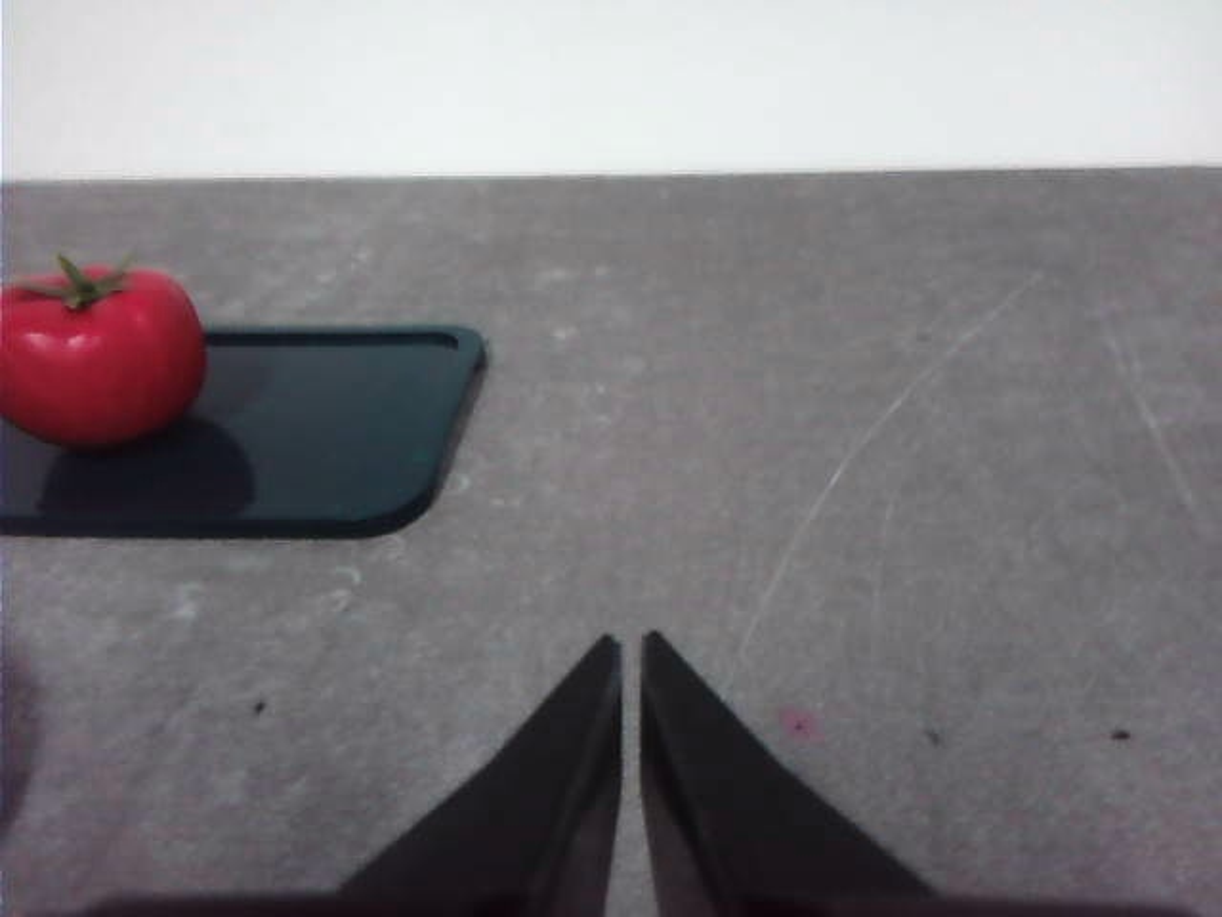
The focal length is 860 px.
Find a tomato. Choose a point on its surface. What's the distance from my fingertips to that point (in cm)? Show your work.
Where the fingertips would meet: at (633, 663), depth ≈ 12.3 cm
Tomato: at (104, 362), depth ≈ 32.9 cm
Forward = object depth - fingertip depth = 32.9 - 12.3 = 20.6 cm
Right of the fingertips ≈ -19.9 cm
Down from the fingertips ≈ -6.5 cm
Straight-line distance = sqrt(forward^2 + right^2 + down^2) = sqrt(20.6^2 + (-19.9)^2 + (-6.5)^2) = 29.4 cm
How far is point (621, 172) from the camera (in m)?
0.681
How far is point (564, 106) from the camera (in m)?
0.656
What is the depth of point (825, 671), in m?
0.263
